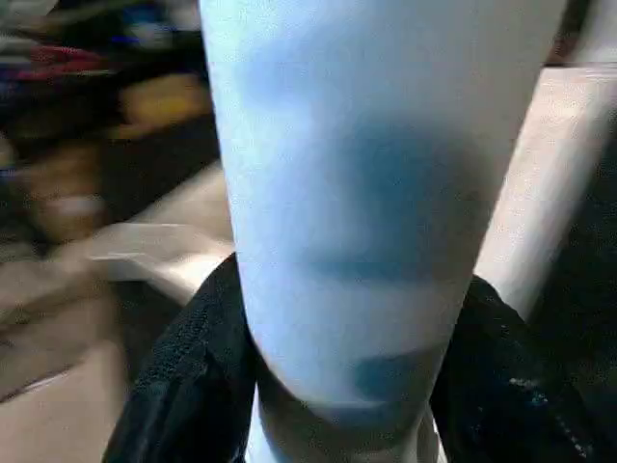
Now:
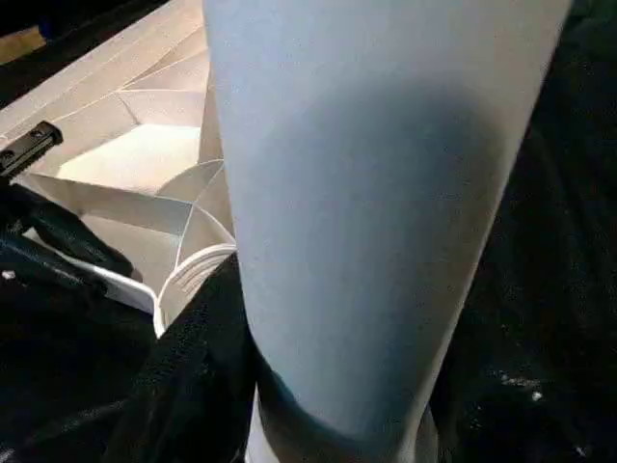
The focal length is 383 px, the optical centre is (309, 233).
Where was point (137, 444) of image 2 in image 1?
on the gripper
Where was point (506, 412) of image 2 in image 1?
on the gripper
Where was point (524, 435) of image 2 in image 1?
on the gripper
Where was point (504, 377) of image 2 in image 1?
on the gripper
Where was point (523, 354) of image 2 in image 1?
on the gripper
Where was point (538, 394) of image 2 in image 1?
on the gripper
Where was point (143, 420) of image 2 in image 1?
on the gripper
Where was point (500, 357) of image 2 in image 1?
on the gripper
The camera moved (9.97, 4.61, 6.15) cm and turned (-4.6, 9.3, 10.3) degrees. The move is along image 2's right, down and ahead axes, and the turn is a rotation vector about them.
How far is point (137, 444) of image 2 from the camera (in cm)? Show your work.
Match in image 1: it moves with the camera, so can't triangulate
Depth by eye ≈ 5.1 cm
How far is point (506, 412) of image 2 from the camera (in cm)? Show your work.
Match in image 1: it moves with the camera, so can't triangulate
Depth by eye ≈ 5.9 cm
